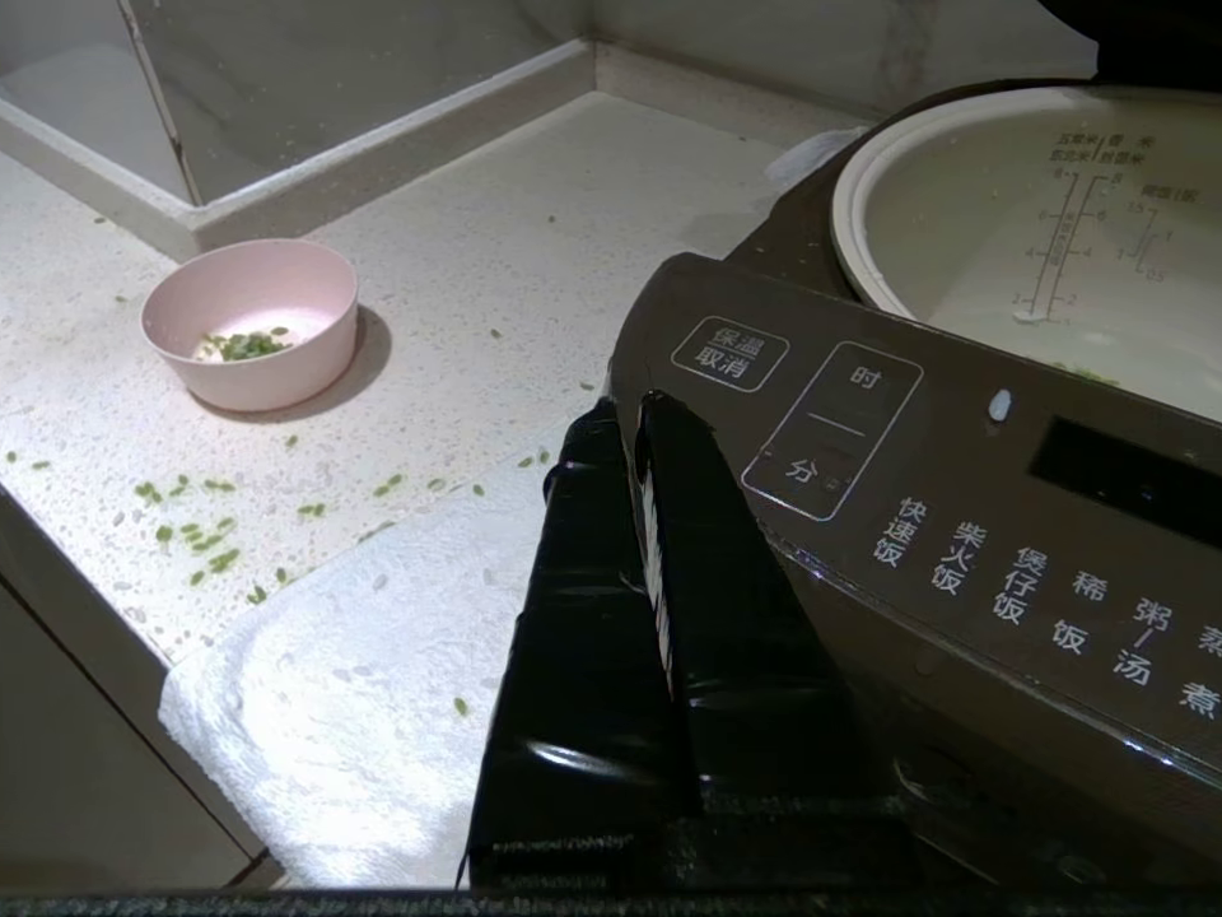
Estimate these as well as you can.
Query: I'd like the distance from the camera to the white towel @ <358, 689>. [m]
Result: 0.330
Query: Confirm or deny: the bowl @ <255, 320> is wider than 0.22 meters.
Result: No.
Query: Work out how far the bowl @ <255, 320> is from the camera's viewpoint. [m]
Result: 0.504
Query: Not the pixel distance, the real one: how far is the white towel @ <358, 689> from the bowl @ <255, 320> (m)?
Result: 0.273
